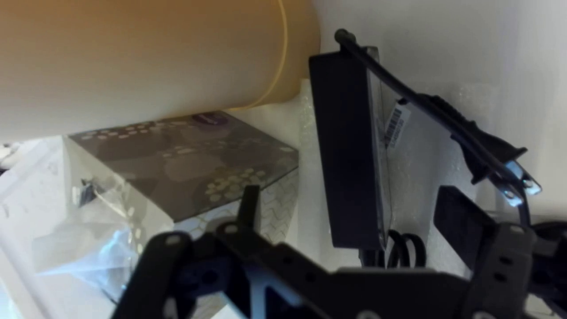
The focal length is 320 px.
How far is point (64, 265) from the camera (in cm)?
18.1
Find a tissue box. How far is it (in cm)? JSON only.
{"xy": [180, 163], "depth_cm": 20.2}
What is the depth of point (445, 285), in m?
0.09
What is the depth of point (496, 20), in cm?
17.2
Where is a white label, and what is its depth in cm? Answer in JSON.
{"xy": [400, 114], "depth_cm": 20.6}
